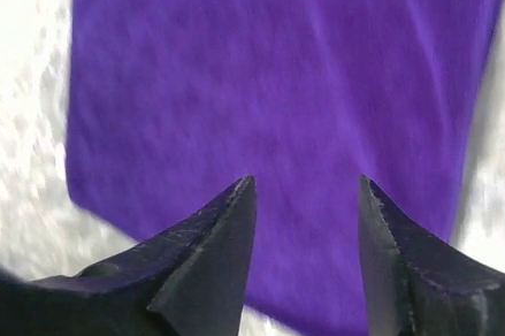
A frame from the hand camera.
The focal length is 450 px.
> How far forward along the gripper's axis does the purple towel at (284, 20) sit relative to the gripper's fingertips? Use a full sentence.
In the pointing direction, the distance still to close between the jaws and the purple towel at (284, 20) is 4.8 inches.
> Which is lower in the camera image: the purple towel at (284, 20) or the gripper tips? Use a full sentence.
The gripper tips are lower in the camera image.
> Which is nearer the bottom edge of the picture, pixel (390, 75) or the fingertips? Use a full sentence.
The fingertips are closer to the bottom edge than pixel (390, 75).
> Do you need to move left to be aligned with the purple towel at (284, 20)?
yes
